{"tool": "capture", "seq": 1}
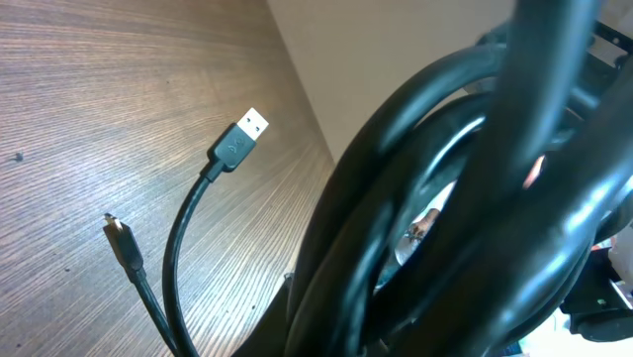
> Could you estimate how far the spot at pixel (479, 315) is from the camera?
Approximately 2.4 inches.
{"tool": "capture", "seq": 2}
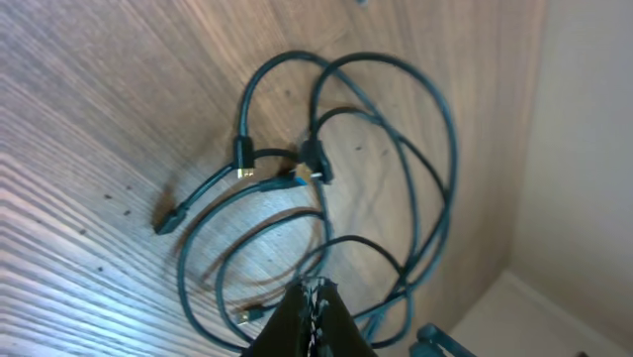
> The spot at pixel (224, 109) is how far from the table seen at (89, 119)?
About 3.1 inches, straight-line.
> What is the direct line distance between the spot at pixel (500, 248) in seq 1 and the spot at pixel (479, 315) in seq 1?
Close to 0.5 inches.
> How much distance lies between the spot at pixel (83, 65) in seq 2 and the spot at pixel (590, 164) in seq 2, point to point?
Somewhere around 25.8 inches.
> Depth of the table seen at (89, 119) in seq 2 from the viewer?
The camera is 7.0 inches from the table seen at (89, 119) in seq 2.
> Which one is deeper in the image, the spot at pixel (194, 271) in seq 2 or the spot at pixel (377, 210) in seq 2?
The farther one is the spot at pixel (377, 210) in seq 2.
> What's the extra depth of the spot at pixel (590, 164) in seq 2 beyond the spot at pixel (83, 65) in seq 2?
The spot at pixel (590, 164) in seq 2 is farther by 13.5 inches.
